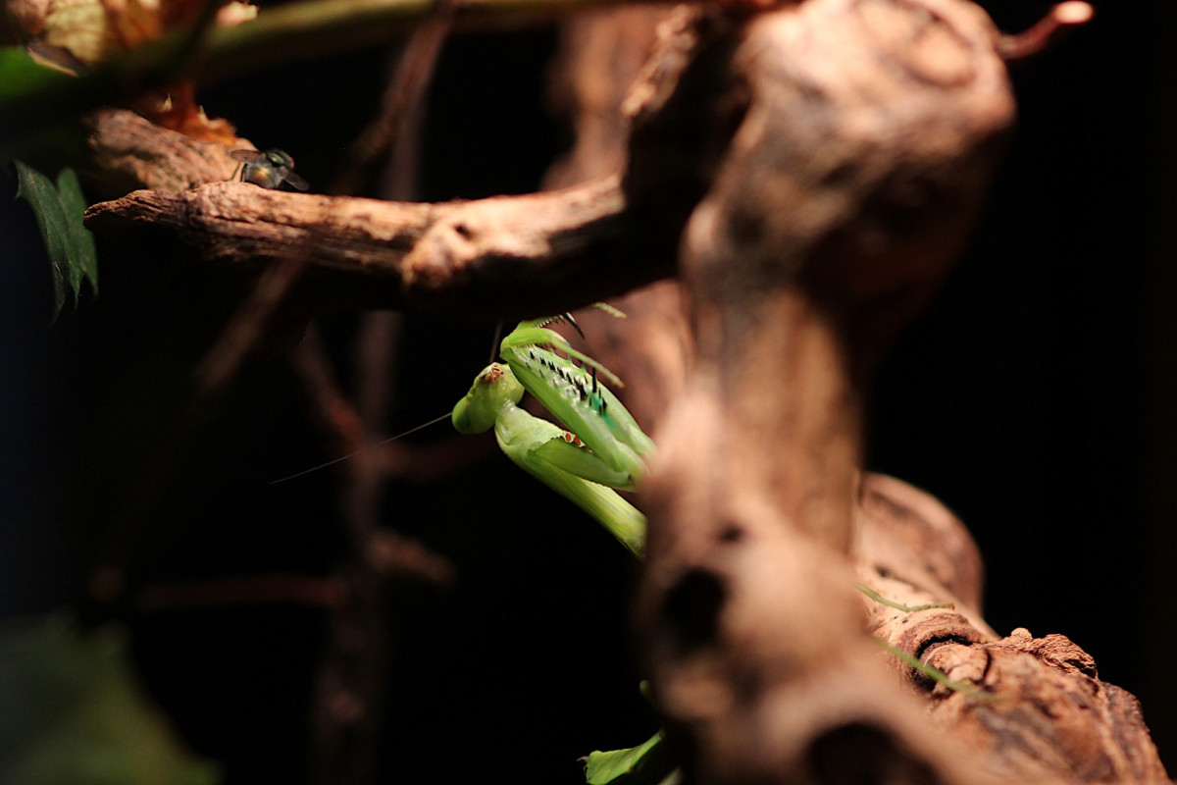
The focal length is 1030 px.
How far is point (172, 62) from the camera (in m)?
0.082
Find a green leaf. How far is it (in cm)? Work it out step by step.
Position in the image: (61, 231)
Edge pixels: (29, 166), (76, 304)
Size in pixels = sqrt((76 - 29)^2 + (304 - 166)^2) = 146 px
Physical size ≈ 1.8 cm
Distance = focal length * physical size / size in pixels = 1030 * 1.8 / 146 = 12.7 cm
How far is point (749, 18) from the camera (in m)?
0.084
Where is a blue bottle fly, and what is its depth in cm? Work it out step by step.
Position in the image: (267, 169)
Edge pixels: (230, 153), (308, 183)
Size in pixels = sqrt((308 - 230)^2 + (183 - 153)^2) = 84 px
Physical size ≈ 1.0 cm
Distance = focal length * physical size / size in pixels = 1030 * 1.0 / 84 = 12.3 cm
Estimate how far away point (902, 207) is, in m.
0.078
